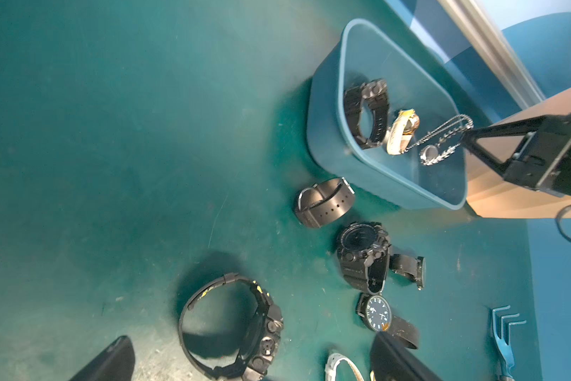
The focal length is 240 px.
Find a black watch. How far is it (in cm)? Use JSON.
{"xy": [373, 308], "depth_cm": 27.6}
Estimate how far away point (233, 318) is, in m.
0.210
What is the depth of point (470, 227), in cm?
43.7
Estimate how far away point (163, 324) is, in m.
0.184
